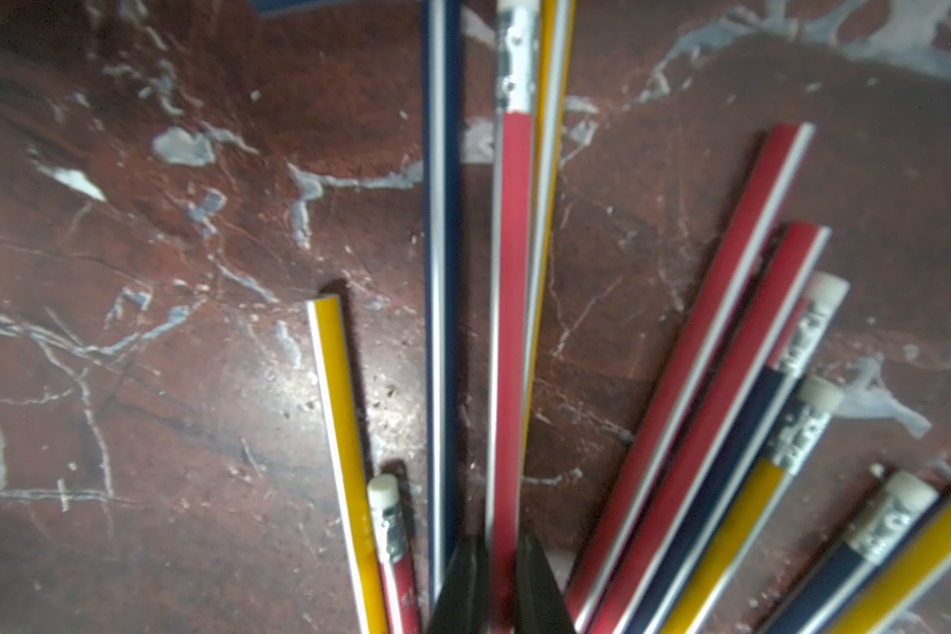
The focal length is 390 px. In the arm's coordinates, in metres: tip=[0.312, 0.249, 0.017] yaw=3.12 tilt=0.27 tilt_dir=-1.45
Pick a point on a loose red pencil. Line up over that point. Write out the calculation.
Loose red pencil: at (404, 592)
Where the gripper would land: (498, 555)
Offset right in the image ≈ -0.024 m
Offset up in the image ≈ -0.013 m
Image right, in the arm's axes = (cos(yaw), sin(yaw)) = (cos(3.12), sin(3.12)) = (-1.000, 0.022)
Image up, in the arm's axes = (-sin(yaw), cos(yaw)) = (-0.022, -1.000)
Move = offset right × image right + offset up × image up = -0.024 × (-1.000, 0.022) + (-0.013) × (-0.022, -1.000) = (0.024, 0.012) m
Target = tip + move = (0.312, 0.249) + (0.024, 0.012) = (0.336, 0.261) m
Distance to move = √(0.024² + 0.012²) = 0.027 m
Lined up before the move (within 0.02 m)? 0.027 ≥ 0.02, so no
